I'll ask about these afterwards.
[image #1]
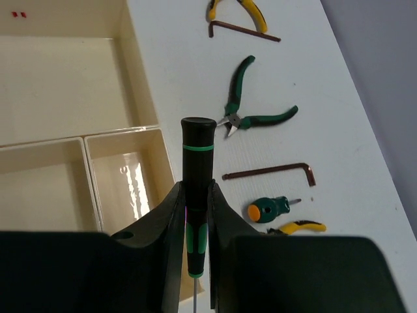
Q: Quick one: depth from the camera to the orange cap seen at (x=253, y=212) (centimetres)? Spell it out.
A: thirty-four centimetres
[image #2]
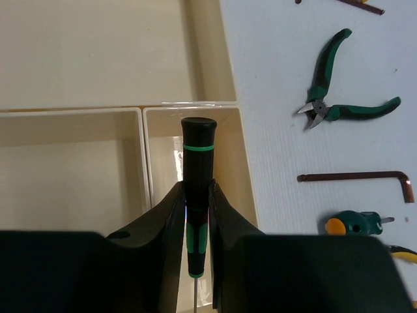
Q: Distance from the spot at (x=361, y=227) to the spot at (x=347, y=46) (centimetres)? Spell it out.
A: twenty-four centimetres
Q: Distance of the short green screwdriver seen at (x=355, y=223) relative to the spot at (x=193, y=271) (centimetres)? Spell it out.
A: nineteen centimetres
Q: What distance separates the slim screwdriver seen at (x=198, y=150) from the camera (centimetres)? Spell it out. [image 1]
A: thirteen centimetres
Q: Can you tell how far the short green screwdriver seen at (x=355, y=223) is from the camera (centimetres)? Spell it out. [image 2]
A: twenty-five centimetres
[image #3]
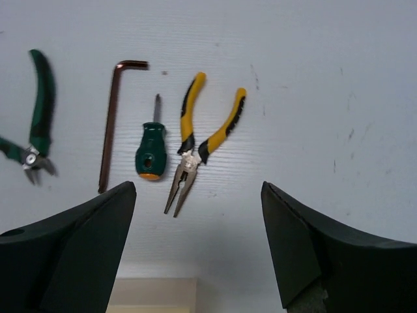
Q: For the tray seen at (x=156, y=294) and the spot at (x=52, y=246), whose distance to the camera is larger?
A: the tray seen at (x=156, y=294)
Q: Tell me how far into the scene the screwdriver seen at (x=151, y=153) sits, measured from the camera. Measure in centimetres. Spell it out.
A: twenty-six centimetres
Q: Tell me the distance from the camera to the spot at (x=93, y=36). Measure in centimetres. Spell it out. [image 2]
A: twenty-five centimetres
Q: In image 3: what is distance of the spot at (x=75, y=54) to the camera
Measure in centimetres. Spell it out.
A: thirty-one centimetres
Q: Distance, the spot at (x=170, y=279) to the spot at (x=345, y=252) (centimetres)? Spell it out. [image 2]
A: six centimetres
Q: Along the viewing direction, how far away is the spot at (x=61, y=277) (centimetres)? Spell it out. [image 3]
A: eight centimetres
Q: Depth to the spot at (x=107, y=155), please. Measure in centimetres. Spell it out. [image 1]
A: thirty centimetres
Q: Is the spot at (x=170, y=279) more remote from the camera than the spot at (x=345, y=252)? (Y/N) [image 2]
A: Y
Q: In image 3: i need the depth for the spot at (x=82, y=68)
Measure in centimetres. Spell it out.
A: thirty-one centimetres
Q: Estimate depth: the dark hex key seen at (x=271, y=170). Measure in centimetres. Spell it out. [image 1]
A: thirty-nine centimetres
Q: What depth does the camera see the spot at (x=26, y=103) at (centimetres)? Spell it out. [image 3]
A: thirty centimetres
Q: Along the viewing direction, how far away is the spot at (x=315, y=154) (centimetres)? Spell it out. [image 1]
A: forty-four centimetres
